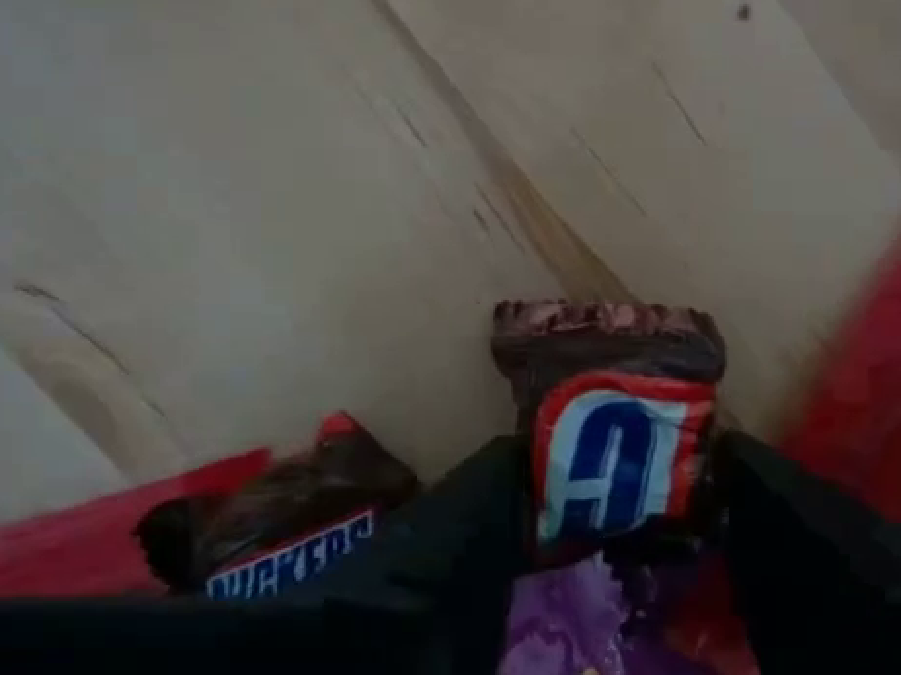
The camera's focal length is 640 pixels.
> how far away is the small brown packet from the camera in this shot
Measure in m. Use a full sentence.
From where the picture was taken, the small brown packet is about 0.093 m away.
> Let's figure out how wide the small brown packet is. Measure in m. Use a full sentence.
To grasp the small brown packet, the gripper must open about 0.029 m.
> What is the depth value of the brown Snickers? Measure in m. Use a full sentence.
Measured from the camera, the brown Snickers is 0.106 m away.
